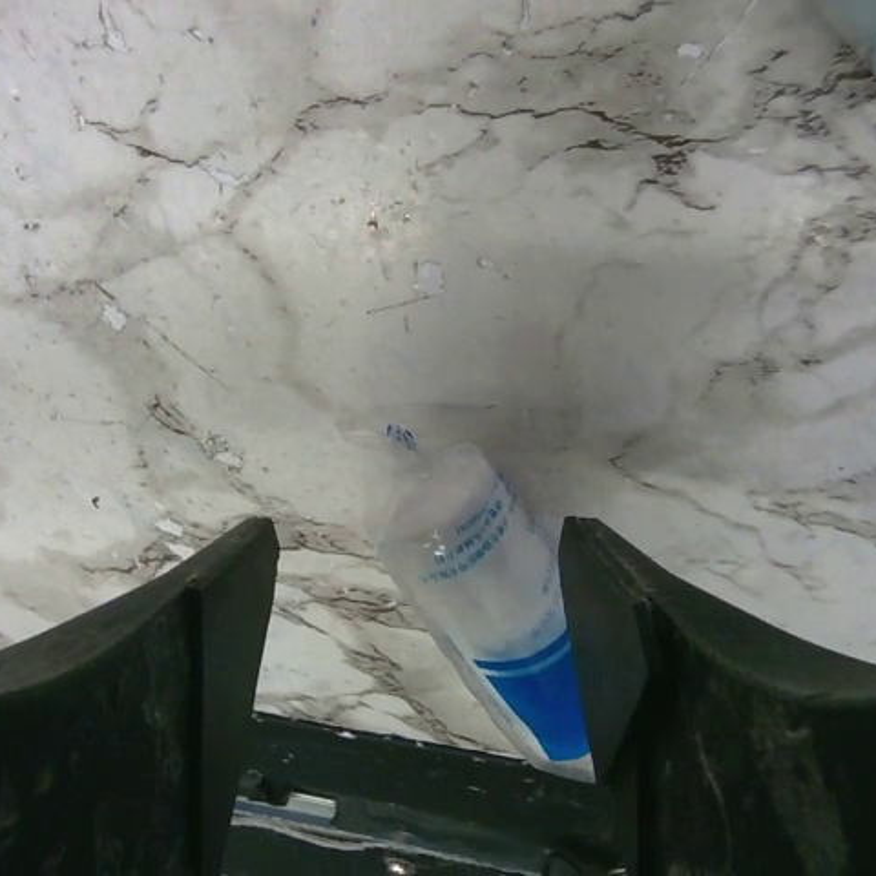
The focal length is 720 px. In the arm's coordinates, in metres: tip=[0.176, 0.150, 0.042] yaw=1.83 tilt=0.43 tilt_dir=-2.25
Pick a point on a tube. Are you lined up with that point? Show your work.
Tube: pixel (484, 604)
Where the gripper would land: (432, 498)
Offset right in the picture: about 0.014 m
Offset up in the picture: about -0.021 m
Picture right, in the arm's axes = (cos(yaw), sin(yaw)) = (cos(1.83), sin(1.83)) = (-0.256, 0.967)
Picture up, in the arm's axes = (-sin(yaw), cos(yaw)) = (-0.967, -0.256)
Move = offset right * picture right + offset up * picture up = 0.014 * (-0.256, 0.967) + (-0.021) * (-0.967, -0.256) = (0.017, 0.019) m
Target = tip + move = (0.176, 0.150) + (0.017, 0.019) = (0.193, 0.169) m
Length of the move = sqrt(0.017^2 + 0.019^2) = 0.025 m
Lined up (within 0.02 m)? 0.025 >= 0.02, so no
